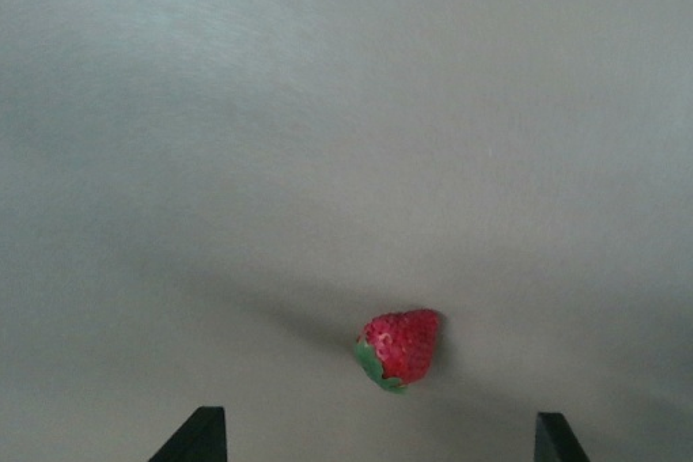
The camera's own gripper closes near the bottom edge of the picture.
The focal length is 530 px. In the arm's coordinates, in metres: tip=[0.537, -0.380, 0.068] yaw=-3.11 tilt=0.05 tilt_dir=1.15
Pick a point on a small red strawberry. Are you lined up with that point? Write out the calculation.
Small red strawberry: pixel (397, 344)
Where the gripper would land: (391, 385)
Offset right in the picture ≈ 0.003 m
Offset up in the picture ≈ 0.017 m
Picture right, in the arm's axes = (cos(yaw), sin(yaw)) = (cos(-3.11), sin(-3.11)) = (-1.000, -0.032)
Picture up, in the arm's axes = (-sin(yaw), cos(yaw)) = (0.032, -1.000)
Move = offset right × picture right + offset up × picture up = 0.003 × (-1.000, -0.032) + 0.017 × (0.032, -1.000) = (-0.002, -0.017) m
Target = tip + move = (0.537, -0.380) + (-0.002, -0.017) = (0.535, -0.397) m
Length of the move = √((-0.002)² + (-0.017)²) = 0.017 m
Lined up (within 0.02 m)? 0.017 < 0.02, so yes
